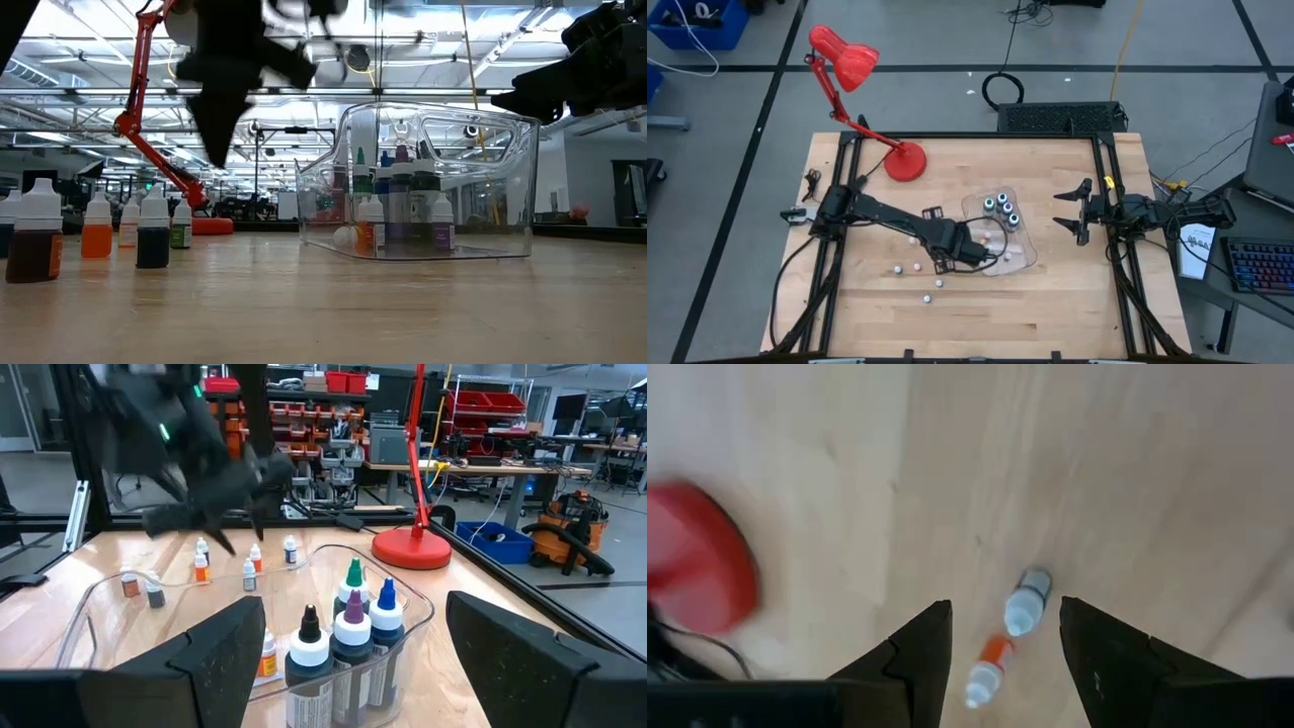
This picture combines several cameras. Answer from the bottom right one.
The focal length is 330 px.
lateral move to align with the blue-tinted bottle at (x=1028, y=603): 15 mm right.
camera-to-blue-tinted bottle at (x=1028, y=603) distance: 152 mm.
